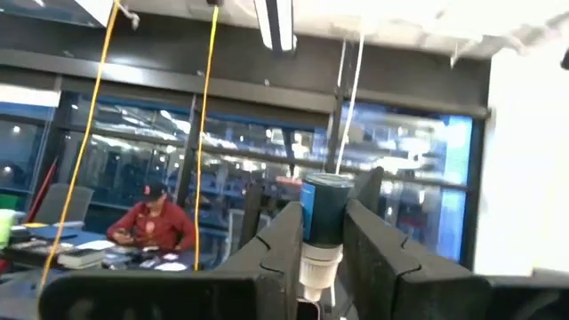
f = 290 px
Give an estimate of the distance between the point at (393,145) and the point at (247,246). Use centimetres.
311.7
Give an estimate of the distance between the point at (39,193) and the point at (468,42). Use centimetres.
475.0
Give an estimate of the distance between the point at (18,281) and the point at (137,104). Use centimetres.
190.1
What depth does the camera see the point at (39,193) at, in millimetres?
3180
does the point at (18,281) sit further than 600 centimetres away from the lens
No
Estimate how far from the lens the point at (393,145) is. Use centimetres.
297.5
